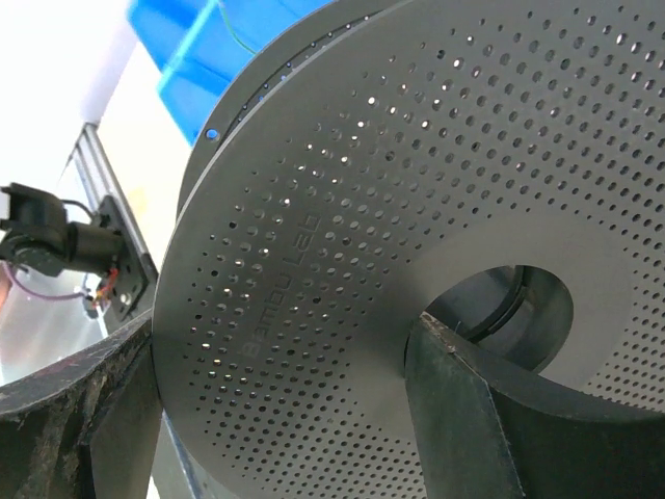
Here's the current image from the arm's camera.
1. In terms of depth, which comes first from the camera: point column 420, row 379 or point column 488, row 388? Use a full sentence.
Measured from the camera, the closer of point column 420, row 379 and point column 488, row 388 is point column 488, row 388.
2. What distance is point column 516, row 199 from the camera at? Use mm. Use a full sentence.
As far as I can tell, point column 516, row 199 is 113 mm from the camera.
3. Point column 198, row 49 from point column 420, row 379, distance? Use mm. Use a full sentence.
Measured point to point, point column 198, row 49 and point column 420, row 379 are 326 mm apart.
4. Would you say point column 142, row 55 or point column 198, row 49 is farther from the camera? Use a full sentence.
Of point column 142, row 55 and point column 198, row 49, the more distant from the viewpoint is point column 142, row 55.
5. For point column 431, row 372 and point column 108, row 121, whose distance to the camera is larger? Use a full sentence.
For point column 431, row 372 versus point column 108, row 121, the deeper object is point column 108, row 121.
